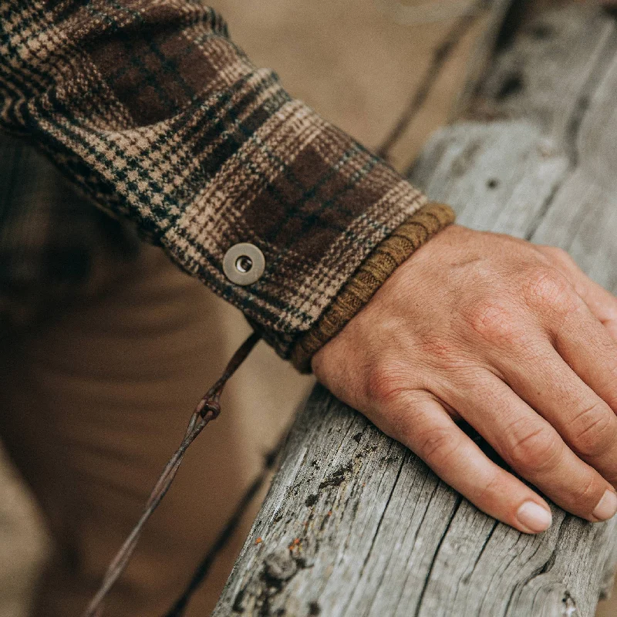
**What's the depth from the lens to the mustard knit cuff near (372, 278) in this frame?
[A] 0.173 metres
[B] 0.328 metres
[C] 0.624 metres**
B

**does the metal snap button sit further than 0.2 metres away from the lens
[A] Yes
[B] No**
A

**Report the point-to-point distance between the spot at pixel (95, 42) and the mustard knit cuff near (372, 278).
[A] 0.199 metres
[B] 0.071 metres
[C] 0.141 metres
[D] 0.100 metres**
C

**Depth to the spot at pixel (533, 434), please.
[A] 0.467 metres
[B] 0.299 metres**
B

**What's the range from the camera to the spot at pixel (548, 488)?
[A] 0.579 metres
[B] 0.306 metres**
B

